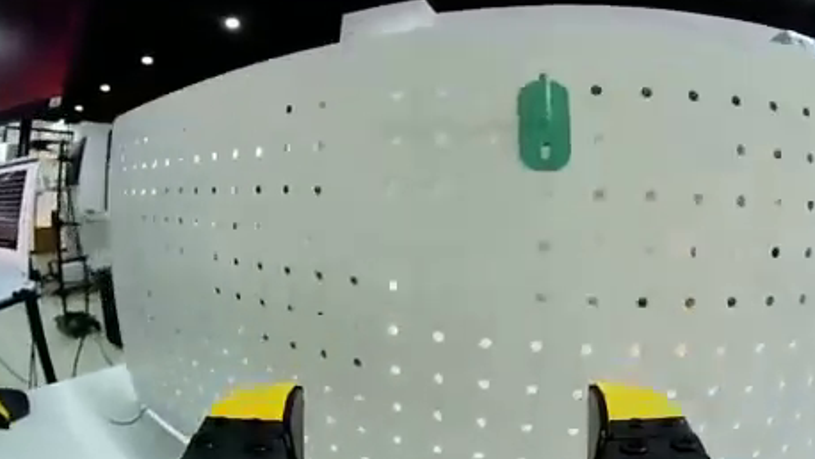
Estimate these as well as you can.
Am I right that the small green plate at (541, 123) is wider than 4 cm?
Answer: No
